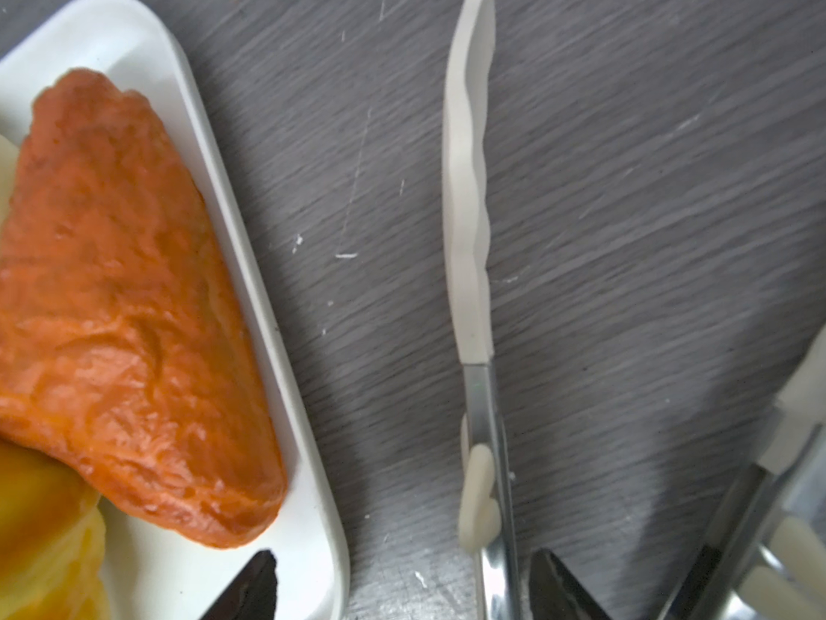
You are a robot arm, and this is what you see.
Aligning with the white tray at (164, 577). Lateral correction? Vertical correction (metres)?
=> left 0.087, down 0.053
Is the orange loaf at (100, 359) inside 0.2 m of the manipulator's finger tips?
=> Yes
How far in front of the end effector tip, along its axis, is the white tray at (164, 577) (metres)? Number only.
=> 0.035
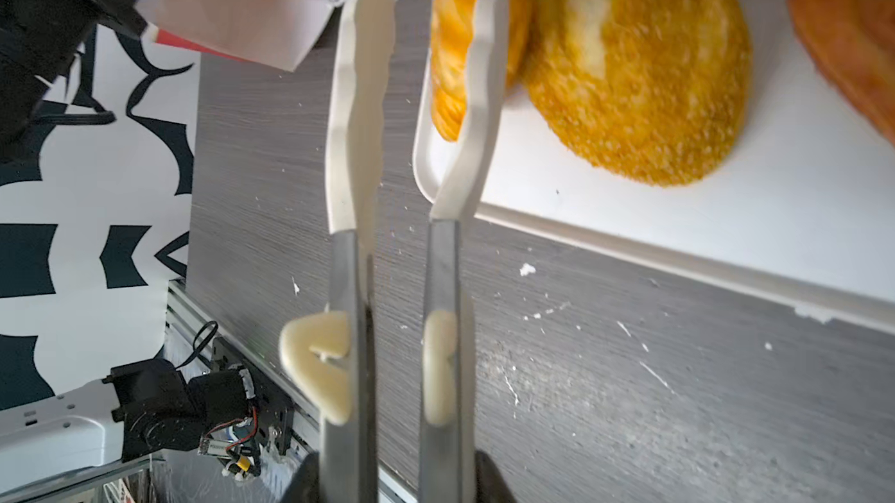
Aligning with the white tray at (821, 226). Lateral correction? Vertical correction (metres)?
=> right 0.184, up 0.004
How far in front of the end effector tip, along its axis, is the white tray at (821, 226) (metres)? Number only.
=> 0.102
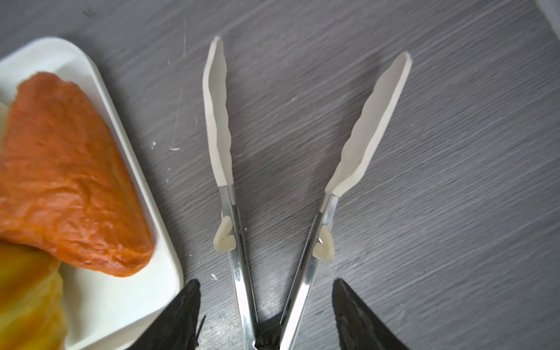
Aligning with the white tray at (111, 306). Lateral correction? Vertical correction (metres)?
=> left 0.122, down 0.068
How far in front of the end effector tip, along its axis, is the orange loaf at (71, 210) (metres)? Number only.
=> 0.034
